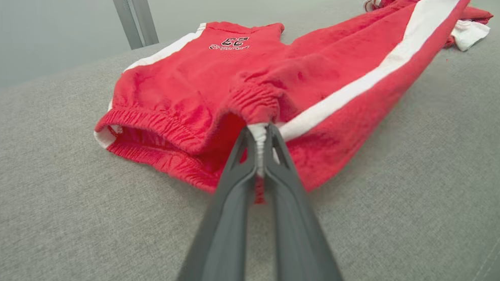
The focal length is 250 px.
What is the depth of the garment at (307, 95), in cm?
20.5
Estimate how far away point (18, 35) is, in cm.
53.5
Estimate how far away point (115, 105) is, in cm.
21.3
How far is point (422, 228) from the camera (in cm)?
17.7
